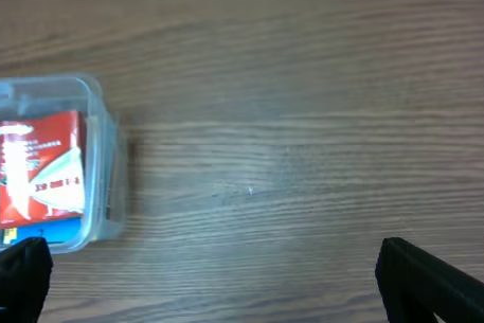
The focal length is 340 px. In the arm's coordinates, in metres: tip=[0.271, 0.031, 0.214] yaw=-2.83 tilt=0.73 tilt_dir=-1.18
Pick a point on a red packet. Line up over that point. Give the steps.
Red packet: pixel (40, 181)
Spot straight below the gripper: (227, 242)
Gap right in the image ≈ -0.148 m
Gap up in the image ≈ 0.048 m
Image right, in the arm's axes = (cos(yaw), sin(yaw)) = (cos(-2.83), sin(-2.83)) = (-0.952, -0.307)
Image up, in the arm's axes = (-sin(yaw), cos(yaw)) = (0.307, -0.952)
Move = gap right · image right + gap up · image up = -0.148 · (-0.952, -0.307) + 0.048 · (0.307, -0.952) = (0.156, 0.000) m
Target = tip + move = (0.271, 0.031) + (0.156, 0.000) = (0.427, 0.031) m
Distance to move = √(0.156² + 0.000²) = 0.156 m
Lined up before the move (within 0.02 m)? 0.156 ≥ 0.02, so no
